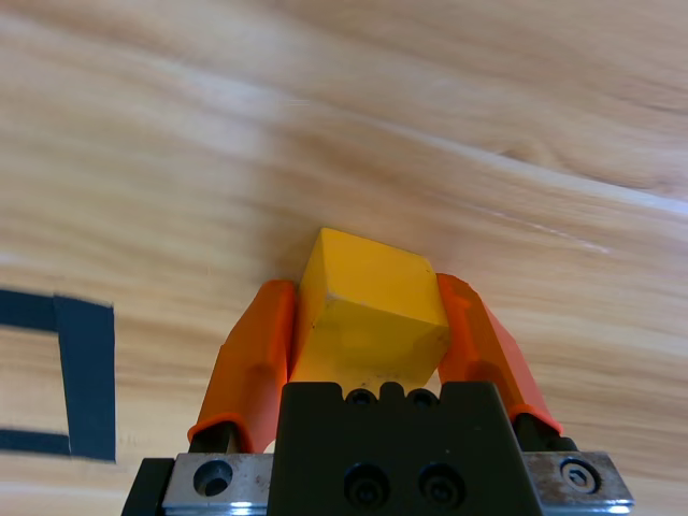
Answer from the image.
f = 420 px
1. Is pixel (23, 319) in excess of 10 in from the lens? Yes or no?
No
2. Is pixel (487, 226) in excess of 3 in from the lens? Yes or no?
Yes
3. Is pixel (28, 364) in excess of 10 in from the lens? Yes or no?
No
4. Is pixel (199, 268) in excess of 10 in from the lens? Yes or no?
No
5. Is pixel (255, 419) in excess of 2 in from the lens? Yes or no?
Yes
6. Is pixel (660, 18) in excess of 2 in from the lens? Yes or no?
Yes
